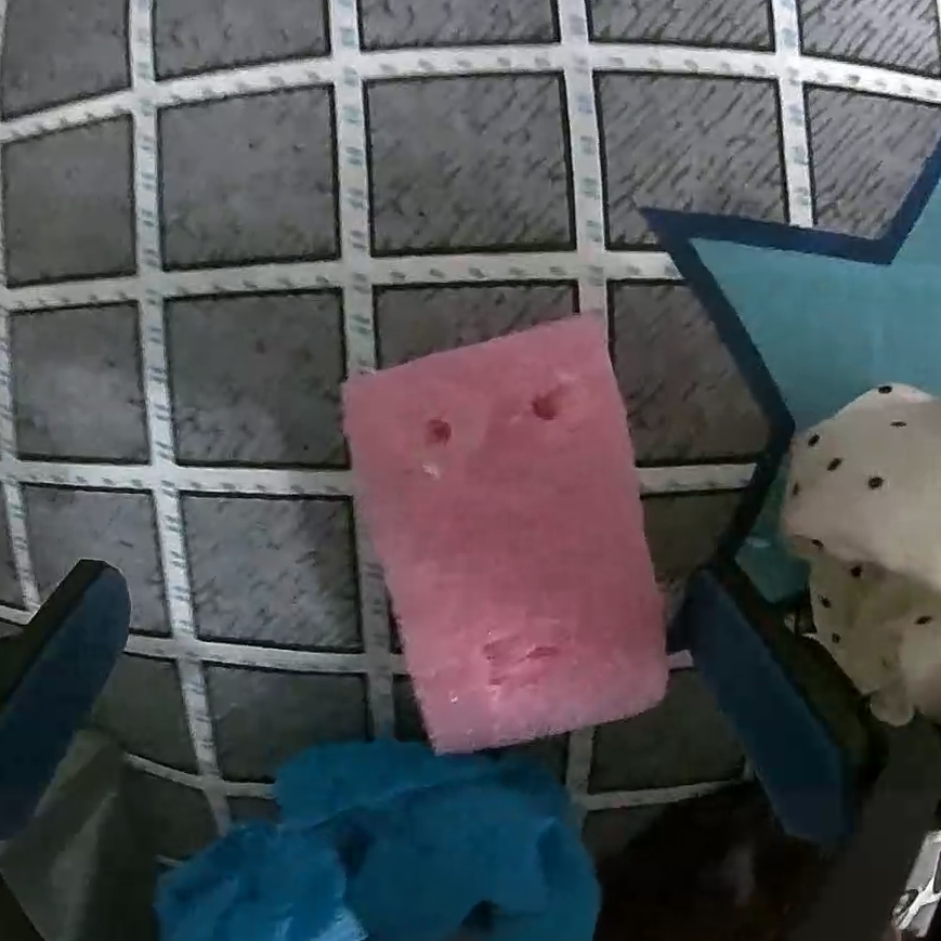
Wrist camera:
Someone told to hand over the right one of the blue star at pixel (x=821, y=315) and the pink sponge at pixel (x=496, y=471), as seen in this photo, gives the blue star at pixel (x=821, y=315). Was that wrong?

no

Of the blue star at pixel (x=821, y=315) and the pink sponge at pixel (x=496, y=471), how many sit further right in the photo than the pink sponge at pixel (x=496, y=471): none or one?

one

